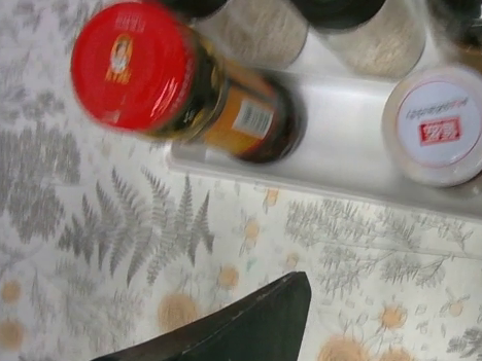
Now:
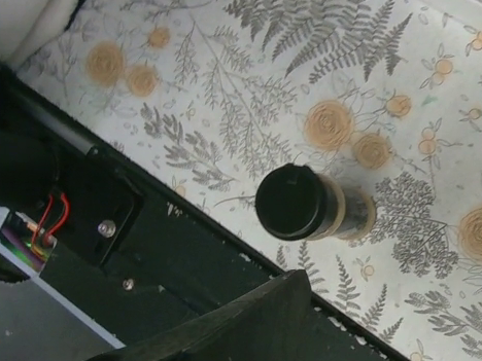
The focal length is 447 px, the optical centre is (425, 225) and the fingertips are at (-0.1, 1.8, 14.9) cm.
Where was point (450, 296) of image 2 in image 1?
out of view
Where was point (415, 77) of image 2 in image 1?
[232, 248]
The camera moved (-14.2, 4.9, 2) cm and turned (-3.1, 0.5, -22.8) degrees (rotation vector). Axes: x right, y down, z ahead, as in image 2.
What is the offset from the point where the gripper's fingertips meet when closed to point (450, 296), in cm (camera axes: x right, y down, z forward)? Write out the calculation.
In image 1: out of view, so can't triangulate
Estimated depth ~ 32.4 cm
Right of the camera = (x - centre x) * depth / focal length = (450 - 425) * 32.4 / 447 = 1.8 cm
Down from the camera = (y - centre y) * depth / focal length = (296 - 225) * 32.4 / 447 = 5.1 cm
From the fingertips = (right, down, depth) - fingertips = (1.8, 5.1, 32.4) - (-0.1, 1.8, 14.9) = (1.9, 3.3, 17.5) cm
Between the fingers? no
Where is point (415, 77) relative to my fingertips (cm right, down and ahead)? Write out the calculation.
In image 1: (232, 248)
Lens distortion: small
With the camera's turn undone = (232, 248) rotated by (3.1, -0.5, 22.8) degrees = (238, 147)
Parallax in x = 238 - 415 = -177 px
Pixels from centre = 238 - 425 = -187 px
Depth = (focal length * move right - pixels from centre * move ahead) / parallax = (447 * (-14.2) - (-187) * 2) / (-177) = (-6347.4 - (-374)) / (-177) = -5973.4 / (-177) = 33.7 cm
Right of the camera = (x - centre x) * depth / focal length = (415 - 425) * 33.7 / 447 = -0.8 cm
Down from the camera = (y - centre y) * depth / focal length = (77 - 225) * 33.7 / 447 = -11.2 cm
From the fingertips = (right, down, depth) - fingertips = (-0.8, -11.2, 33.7) - (-0.1, 1.8, 14.9) = (-0.7, -13.0, 18.8) cm
Between the fingers? no
